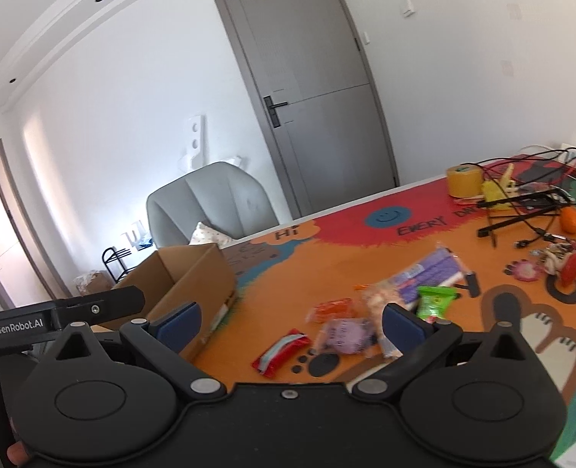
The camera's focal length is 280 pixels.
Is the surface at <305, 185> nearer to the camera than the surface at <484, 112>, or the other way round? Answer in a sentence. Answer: The surface at <484, 112> is the nearer one.
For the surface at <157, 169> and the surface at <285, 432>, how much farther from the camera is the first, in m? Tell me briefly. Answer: Looks like 1.95 metres.
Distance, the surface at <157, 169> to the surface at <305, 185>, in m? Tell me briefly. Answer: 1.15 metres
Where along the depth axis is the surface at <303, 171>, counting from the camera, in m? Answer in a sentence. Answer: The surface at <303, 171> sits about 2.06 metres away.
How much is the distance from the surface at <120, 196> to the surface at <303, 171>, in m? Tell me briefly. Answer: Looks like 1.51 metres.
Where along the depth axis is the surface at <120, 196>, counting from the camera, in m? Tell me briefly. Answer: Close to 2.06 metres.
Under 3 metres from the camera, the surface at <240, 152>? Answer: yes
